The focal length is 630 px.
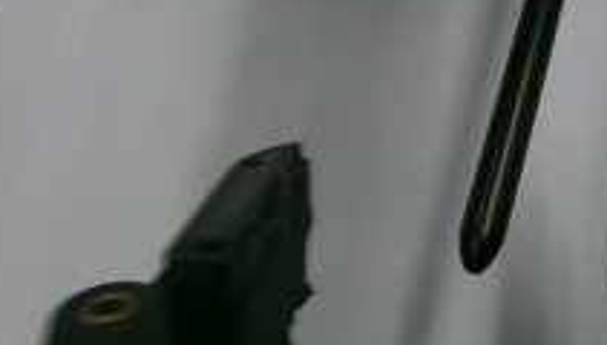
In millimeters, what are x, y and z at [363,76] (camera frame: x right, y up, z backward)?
(18, 28, -179)

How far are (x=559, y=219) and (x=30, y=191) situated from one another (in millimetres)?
150

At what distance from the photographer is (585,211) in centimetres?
14.4

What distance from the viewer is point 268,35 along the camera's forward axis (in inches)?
7.66

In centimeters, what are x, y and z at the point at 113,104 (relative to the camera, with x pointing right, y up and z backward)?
(-5.6, 2.1, -20.1)

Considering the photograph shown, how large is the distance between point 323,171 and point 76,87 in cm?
8.8

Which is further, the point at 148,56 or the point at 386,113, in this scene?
the point at 148,56

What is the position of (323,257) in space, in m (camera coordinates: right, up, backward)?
(0.006, -0.022, -0.160)

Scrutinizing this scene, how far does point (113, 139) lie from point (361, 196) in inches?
3.09

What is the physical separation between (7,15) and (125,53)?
5.2cm

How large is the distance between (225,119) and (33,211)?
0.200 ft

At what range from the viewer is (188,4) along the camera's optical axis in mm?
209

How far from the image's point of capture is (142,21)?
212mm

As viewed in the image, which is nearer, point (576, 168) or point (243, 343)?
point (243, 343)

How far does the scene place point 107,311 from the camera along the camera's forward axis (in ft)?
0.24

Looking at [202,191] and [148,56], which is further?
[148,56]

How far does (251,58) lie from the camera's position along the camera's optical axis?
7.59 inches

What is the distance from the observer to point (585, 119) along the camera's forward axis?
0.503ft

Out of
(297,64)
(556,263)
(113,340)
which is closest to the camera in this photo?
(113,340)

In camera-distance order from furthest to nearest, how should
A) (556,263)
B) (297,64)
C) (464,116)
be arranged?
(297,64) → (464,116) → (556,263)

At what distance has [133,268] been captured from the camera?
0.17 metres

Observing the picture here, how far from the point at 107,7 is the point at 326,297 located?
0.13 meters

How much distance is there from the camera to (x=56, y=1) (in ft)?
0.74
